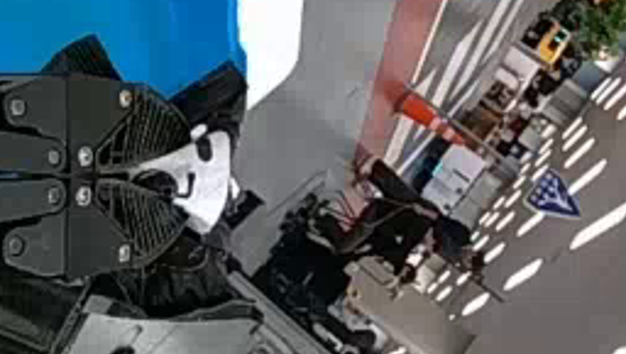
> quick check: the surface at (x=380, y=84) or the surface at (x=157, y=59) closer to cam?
surface at (x=157, y=59)
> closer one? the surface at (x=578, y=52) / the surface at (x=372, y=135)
surface at (x=372, y=135)
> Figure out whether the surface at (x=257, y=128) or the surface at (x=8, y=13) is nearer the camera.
surface at (x=8, y=13)
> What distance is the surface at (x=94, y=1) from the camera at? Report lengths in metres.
0.44
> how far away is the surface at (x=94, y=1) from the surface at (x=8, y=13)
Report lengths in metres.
0.07
